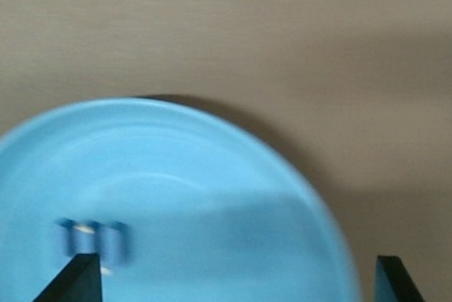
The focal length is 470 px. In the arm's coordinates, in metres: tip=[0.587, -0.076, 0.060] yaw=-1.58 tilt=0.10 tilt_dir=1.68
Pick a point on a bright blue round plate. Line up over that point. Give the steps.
Bright blue round plate: pixel (241, 209)
Going straight down, the gripper lands at: (257, 222)
Gap right in the picture ≈ -0.008 m
Gap up in the picture ≈ 0.006 m
Picture right, in the arm's axes = (cos(yaw), sin(yaw)) = (cos(-1.58), sin(-1.58)) = (-0.009, -1.000)
Picture up, in the arm's axes = (-sin(yaw), cos(yaw)) = (1.000, -0.009)
Move = gap right × picture right + gap up × picture up = -0.008 × (-0.009, -1.000) + 0.006 × (1.000, -0.009) = (0.006, 0.008) m
Target = tip + move = (0.587, -0.076) + (0.006, 0.008) = (0.593, -0.068) m
Distance to move = √(0.006² + 0.008²) = 0.010 m
Lined up to begin with (within 0.02 m)? 0.010 < 0.02, so yes
